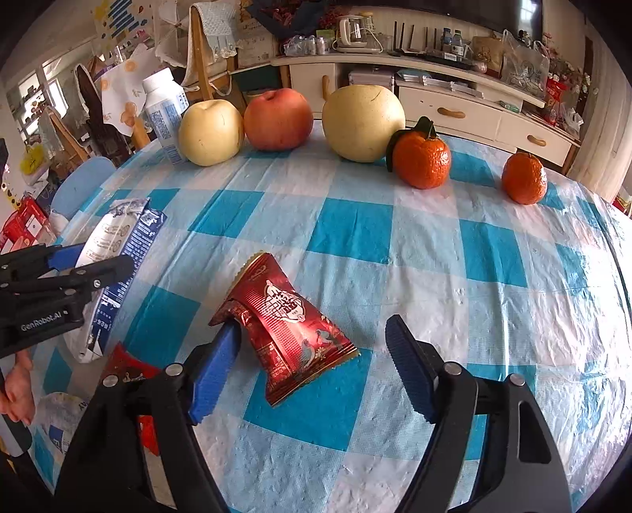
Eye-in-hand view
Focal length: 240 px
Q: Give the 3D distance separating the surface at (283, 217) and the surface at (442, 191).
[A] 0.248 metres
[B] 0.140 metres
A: [B] 0.140 metres
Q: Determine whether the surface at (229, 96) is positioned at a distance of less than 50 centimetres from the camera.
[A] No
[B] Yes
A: [A] No
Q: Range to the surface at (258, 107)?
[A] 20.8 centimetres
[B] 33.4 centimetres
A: [A] 20.8 centimetres
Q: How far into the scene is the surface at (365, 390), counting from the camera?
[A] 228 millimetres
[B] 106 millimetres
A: [B] 106 millimetres
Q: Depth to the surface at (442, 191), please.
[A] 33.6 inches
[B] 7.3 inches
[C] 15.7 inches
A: [B] 7.3 inches
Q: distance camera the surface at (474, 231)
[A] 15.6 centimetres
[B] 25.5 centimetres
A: [A] 15.6 centimetres
